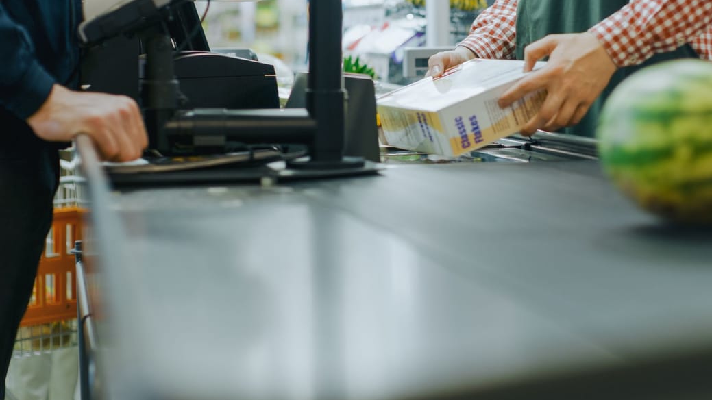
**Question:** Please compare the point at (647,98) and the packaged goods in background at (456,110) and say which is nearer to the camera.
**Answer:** point at (647,98)

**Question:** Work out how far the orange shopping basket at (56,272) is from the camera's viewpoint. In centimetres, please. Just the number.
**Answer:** 266.7

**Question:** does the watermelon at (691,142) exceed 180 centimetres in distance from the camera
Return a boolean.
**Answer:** False

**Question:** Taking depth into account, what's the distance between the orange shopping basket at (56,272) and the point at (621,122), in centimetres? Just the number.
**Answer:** 155.9

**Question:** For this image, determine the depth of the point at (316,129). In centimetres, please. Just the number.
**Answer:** 189.1

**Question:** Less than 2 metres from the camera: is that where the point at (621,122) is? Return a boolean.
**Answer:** True

